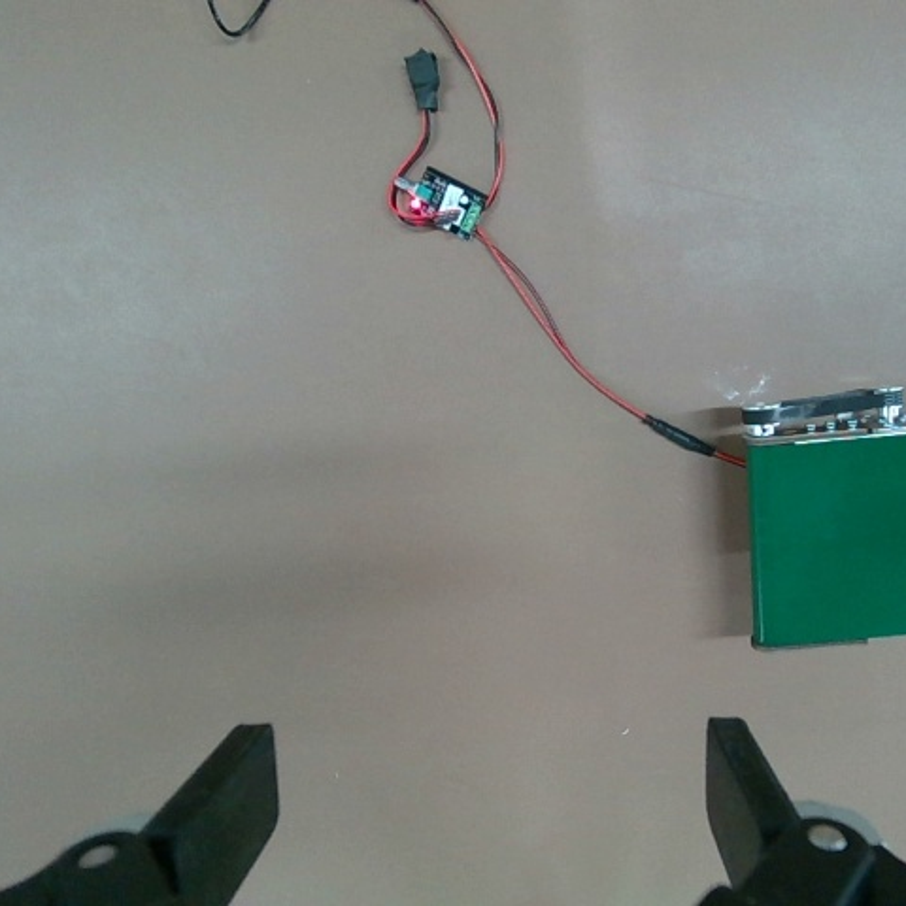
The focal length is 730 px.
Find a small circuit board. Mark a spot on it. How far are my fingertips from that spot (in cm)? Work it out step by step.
Where the fingertips would meet: pixel (496, 737), depth ~ 16.4 cm
Small circuit board: pixel (457, 206), depth ~ 52.7 cm
Forward = object depth - fingertip depth = 52.7 - 16.4 = 36.3 cm
Right of the fingertips ~ -5.1 cm
Down from the fingertips ~ -24.6 cm
Distance = sqrt(forward**2 + right**2 + down**2) = sqrt(36.3**2 + (-5.1)**2 + (-24.6)**2) = 44.1 cm
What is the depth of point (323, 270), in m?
0.55
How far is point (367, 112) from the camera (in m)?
0.52
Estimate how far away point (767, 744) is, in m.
0.62
